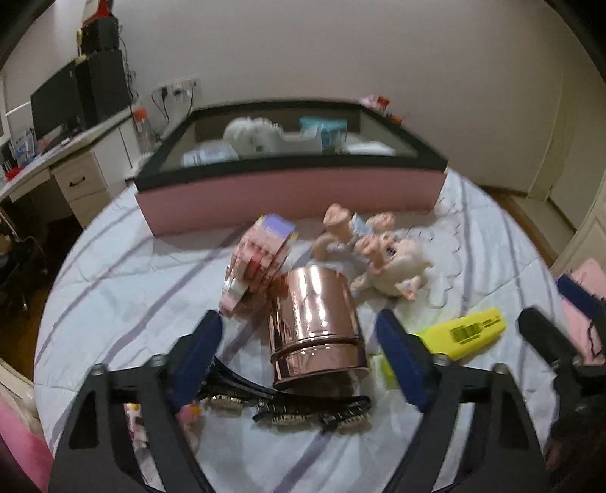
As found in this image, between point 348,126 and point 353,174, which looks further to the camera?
point 348,126

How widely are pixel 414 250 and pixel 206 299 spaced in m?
0.137

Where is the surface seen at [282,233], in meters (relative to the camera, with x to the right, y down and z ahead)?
(-0.008, -0.009, 0.124)

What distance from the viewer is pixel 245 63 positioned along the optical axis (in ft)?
2.937

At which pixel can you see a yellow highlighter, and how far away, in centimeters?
(470,332), 11.0 centimeters

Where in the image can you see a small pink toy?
[132,413]

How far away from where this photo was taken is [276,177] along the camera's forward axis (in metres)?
0.166

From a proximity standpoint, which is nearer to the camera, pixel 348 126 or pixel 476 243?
pixel 476 243

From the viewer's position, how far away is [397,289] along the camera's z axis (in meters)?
0.131

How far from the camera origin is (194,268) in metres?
0.158

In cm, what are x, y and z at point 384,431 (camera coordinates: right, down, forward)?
(4.5, 9.3, 8.6)

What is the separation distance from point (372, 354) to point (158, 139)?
145.5 cm

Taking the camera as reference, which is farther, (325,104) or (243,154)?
(325,104)

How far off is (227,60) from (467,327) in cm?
134.3

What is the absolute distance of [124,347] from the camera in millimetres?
110

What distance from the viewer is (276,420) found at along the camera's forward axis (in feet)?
0.284

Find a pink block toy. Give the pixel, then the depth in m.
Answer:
[260,261], 0.111 m

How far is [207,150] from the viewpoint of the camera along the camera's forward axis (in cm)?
22.2

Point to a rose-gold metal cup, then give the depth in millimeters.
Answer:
[316,325], 96 millimeters

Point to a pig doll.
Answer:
[383, 258]

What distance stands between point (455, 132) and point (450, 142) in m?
0.098

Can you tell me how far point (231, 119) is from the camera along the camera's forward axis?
1.039 ft
